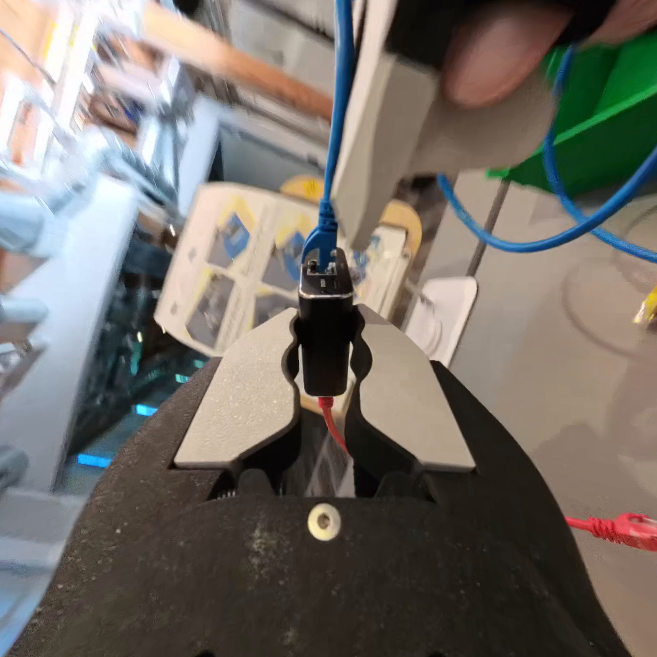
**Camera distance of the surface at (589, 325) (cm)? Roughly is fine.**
27 cm

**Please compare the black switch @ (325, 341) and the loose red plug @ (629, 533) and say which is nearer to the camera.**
the black switch

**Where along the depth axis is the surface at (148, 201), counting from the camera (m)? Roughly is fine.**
2.56 m

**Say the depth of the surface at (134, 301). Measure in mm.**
3840 mm

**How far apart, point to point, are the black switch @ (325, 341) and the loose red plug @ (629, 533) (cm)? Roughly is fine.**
24 cm

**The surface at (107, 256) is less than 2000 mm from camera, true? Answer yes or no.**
no

